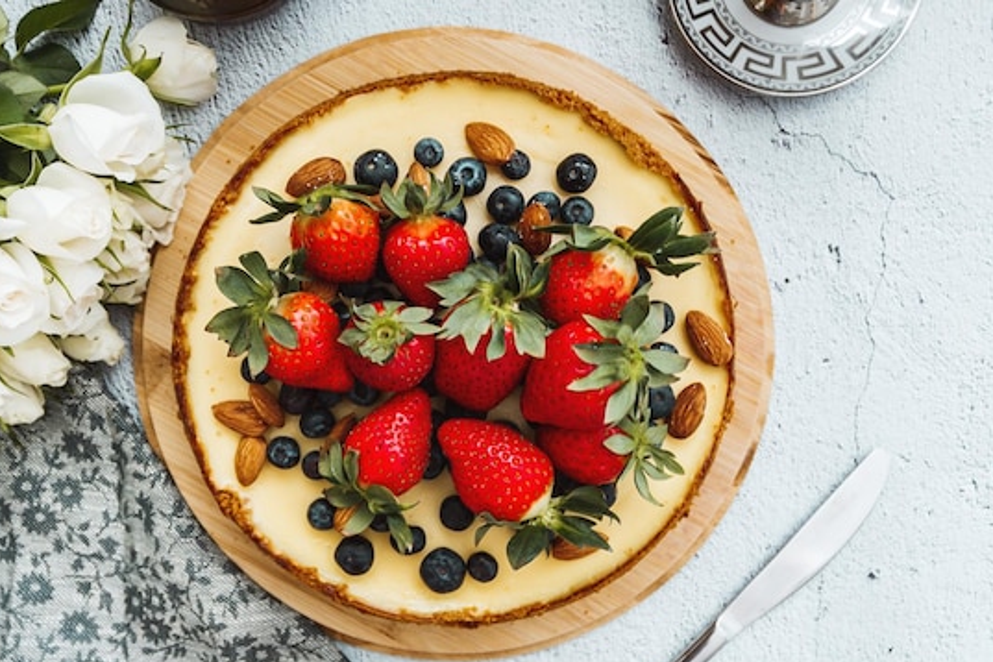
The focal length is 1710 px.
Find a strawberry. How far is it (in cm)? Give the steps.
Position in the image: (518, 489)
Edges: (439, 428), (607, 548)
Apparent span = sqrt((607 - 439)^2 + (548 - 428)^2) = 206 px
Real span: about 8.6 cm
Distance = focal length * real span / apparent span = 1710 * 8.6 / 206 = 71.4 cm
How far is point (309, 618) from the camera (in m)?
0.789
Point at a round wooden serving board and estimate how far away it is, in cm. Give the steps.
Position in the image: (546, 73)
Edges: (307, 61), (629, 605)
Apparent span = sqrt((629 - 307)^2 + (605 - 61)^2) = 632 px
Real span: about 29.0 cm
Distance = focal length * real span / apparent span = 1710 * 29.0 / 632 = 78.5 cm
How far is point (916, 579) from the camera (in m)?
0.826
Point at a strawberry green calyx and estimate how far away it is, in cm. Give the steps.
Position in the image: (642, 241)
Edges: (544, 228), (714, 246)
Apparent span = sqrt((714 - 544)^2 + (246 - 228)^2) = 171 px
Real span: about 7.0 cm
Distance = focal length * real span / apparent span = 1710 * 7.0 / 171 = 70.0 cm
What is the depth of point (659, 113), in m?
0.781
